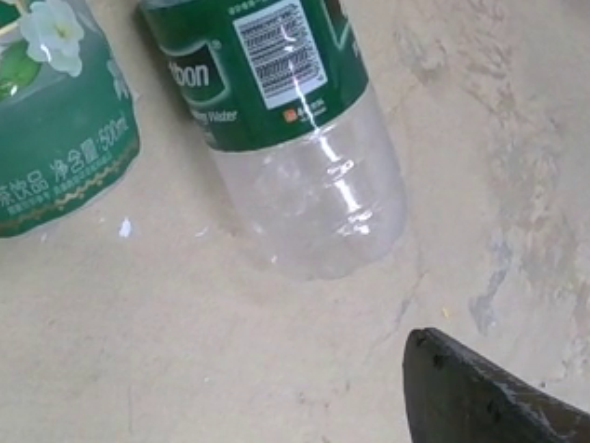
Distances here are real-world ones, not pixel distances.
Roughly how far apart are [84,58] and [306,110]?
90 millimetres

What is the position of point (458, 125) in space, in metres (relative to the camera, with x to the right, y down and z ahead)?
(0.087, -0.052, 0.444)

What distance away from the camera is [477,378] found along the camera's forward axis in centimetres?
11.4

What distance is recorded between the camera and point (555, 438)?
9.4 cm

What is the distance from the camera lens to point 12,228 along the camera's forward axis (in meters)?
0.198

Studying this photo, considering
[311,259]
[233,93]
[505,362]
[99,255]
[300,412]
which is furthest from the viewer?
[505,362]

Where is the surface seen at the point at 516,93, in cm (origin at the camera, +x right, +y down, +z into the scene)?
(12.9, -7.5, 48.5)

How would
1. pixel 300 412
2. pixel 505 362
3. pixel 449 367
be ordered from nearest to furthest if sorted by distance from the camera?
pixel 449 367
pixel 300 412
pixel 505 362

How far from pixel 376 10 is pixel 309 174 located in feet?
0.433

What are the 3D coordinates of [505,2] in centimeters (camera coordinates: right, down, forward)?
(11.7, -12.3, 46.2)

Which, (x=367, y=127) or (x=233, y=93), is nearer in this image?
(x=233, y=93)

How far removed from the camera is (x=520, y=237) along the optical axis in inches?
20.21

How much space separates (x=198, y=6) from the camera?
248mm

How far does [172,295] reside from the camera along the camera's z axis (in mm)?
309

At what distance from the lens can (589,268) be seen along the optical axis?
60.0cm

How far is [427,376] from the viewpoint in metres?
0.135

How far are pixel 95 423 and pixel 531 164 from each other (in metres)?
0.329

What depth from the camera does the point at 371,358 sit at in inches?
16.26

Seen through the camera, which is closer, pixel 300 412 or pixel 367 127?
pixel 367 127

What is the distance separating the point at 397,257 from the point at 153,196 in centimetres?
16.3

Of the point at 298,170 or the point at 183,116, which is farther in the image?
the point at 183,116

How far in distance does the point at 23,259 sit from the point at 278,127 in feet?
0.312

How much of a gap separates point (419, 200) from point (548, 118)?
0.143m
